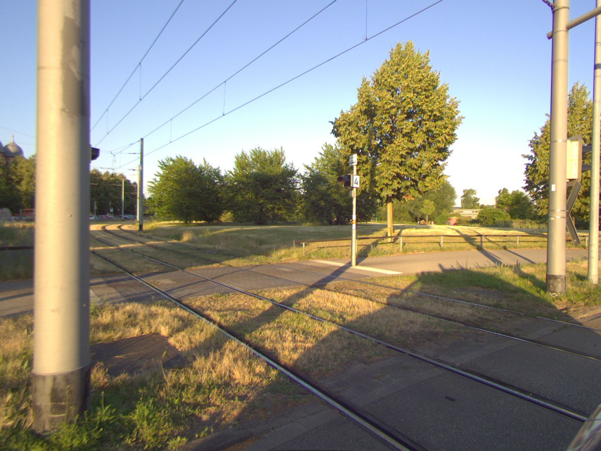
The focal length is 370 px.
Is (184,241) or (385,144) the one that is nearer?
(385,144)

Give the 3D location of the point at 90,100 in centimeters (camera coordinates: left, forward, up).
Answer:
(143, 258, 82)

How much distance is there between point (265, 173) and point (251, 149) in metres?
5.32

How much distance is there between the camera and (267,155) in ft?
155

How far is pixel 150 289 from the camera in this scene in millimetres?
8188

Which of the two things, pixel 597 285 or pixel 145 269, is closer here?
pixel 597 285

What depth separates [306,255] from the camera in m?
14.4

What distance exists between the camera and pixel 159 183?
48808mm

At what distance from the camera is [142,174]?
37162mm

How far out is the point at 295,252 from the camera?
16.1m

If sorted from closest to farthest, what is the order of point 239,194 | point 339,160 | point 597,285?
point 597,285
point 339,160
point 239,194

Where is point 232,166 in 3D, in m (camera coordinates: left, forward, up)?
(8.47, 46.96, 7.15)

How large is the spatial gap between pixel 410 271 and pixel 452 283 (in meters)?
2.04

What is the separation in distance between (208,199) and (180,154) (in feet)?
24.6

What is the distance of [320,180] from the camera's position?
144ft

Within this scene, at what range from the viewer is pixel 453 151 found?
19482 mm

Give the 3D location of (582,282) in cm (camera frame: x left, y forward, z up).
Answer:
(-665, 859, -128)

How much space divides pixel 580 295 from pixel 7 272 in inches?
490

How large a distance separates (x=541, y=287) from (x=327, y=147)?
38.6 metres

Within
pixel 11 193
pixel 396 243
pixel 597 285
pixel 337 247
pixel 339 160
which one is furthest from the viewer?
pixel 11 193

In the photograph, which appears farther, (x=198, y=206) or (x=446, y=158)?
(x=198, y=206)

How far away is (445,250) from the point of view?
53.7 ft

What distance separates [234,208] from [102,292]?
37.7m
